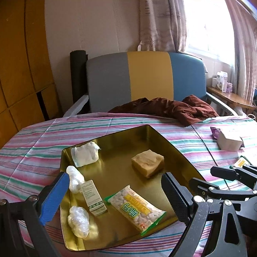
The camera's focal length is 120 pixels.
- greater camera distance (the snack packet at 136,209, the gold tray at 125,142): The gold tray.
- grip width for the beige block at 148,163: 2.8in.
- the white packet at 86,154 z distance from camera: 12.5in.
